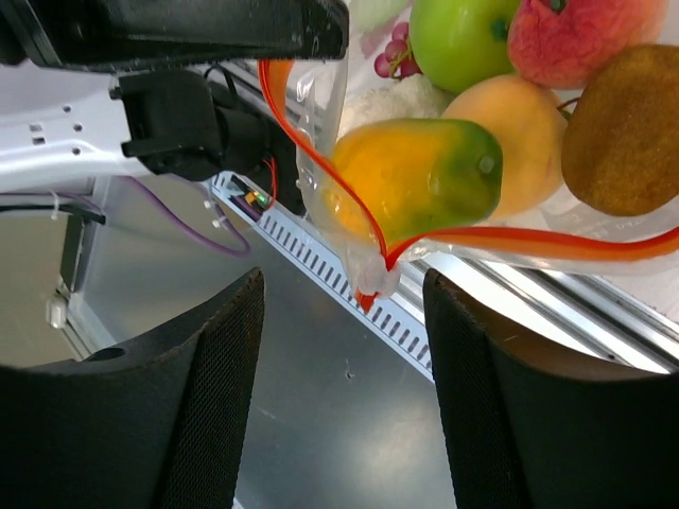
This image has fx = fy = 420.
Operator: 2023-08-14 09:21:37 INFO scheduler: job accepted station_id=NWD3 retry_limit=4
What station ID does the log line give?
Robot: The station ID in the log line is NWD3.
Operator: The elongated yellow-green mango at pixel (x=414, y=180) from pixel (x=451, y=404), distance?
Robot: roughly 9.8 centimeters
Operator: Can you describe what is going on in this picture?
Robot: A clear container with an orange-red edge holds several fruits or fruit-like items in green, yellow, red and brown. Two black gripper fingers reach in from the bottom of the view, spread apart. Around them are metal rails, a slotted strip, some cables and a grey surface.
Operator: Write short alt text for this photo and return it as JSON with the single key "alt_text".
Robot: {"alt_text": "Open black gripper fingers near a clear container with an orange-red edge, filled with assorted fruit, above a grey surface"}
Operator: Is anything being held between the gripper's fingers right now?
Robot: No, nothing appears to be held.
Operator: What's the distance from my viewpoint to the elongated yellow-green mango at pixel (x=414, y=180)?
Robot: roughly 18.0 centimeters
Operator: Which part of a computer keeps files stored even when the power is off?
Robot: The storage drive, such as an SSD
